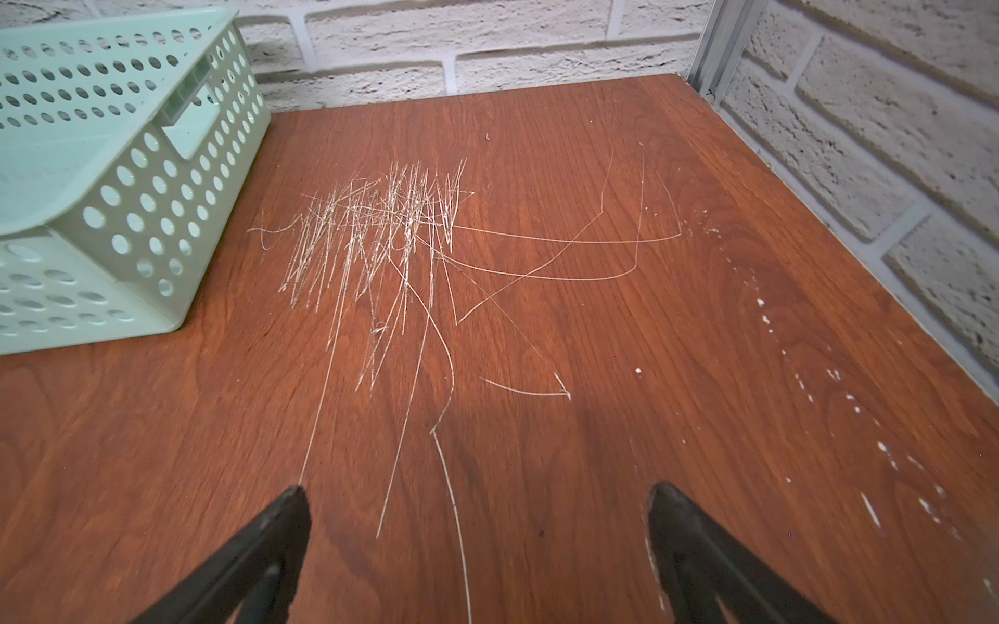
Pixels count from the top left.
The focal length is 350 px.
Move the end effector until it points at the mint-green perforated basket at pixel (x=136, y=215) — how far in each direction, sideways and vertical, in millimeters?
Answer: Shift 184 mm left and 47 mm up.
Approach-axis distance from fingertips to the mint-green perforated basket at pixel (x=136, y=215), please. I need it in millimeters.
Answer: Roughly 119 mm ahead of the tips.
